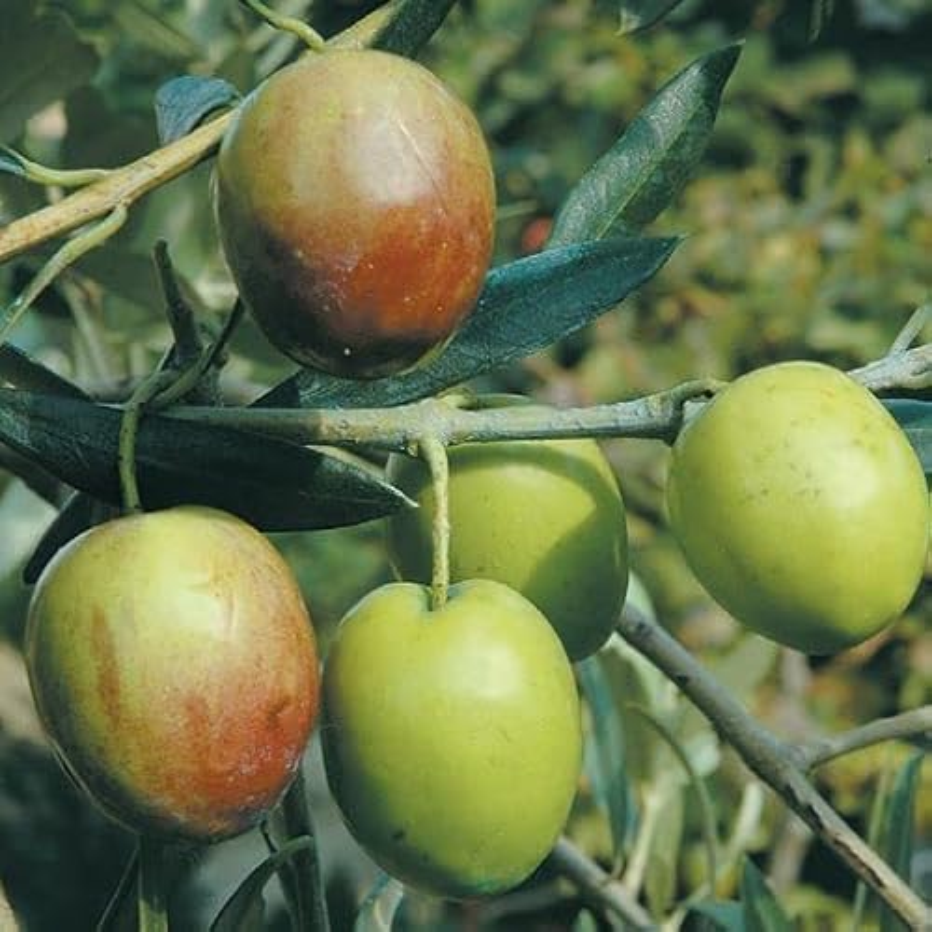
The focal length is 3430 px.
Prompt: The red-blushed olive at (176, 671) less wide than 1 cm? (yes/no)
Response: no

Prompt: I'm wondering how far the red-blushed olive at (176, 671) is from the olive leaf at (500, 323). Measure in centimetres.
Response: 5.7 cm

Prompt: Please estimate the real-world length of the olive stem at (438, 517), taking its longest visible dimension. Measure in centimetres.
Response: Approximately 1.5 cm.

